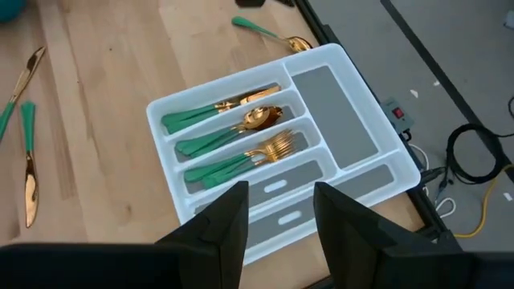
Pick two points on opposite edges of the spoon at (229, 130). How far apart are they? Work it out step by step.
Actual size ~ 19.7 cm
Edges: (180, 151), (281, 109)
Size in the image = sqrt((281 - 180)**2 + (151 - 109)**2) = 109 px
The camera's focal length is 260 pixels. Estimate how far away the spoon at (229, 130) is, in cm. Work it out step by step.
Depth = focal length * actual size / size in the image = 260 * 19.7 / 109 = 47.0 cm
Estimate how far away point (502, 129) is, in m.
1.480
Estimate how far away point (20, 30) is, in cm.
53.5
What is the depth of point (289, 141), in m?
0.472
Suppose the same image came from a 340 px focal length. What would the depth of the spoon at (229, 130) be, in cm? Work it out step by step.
Depth = focal length * actual size / size in the image = 340 * 19.7 / 109 = 61.4 cm
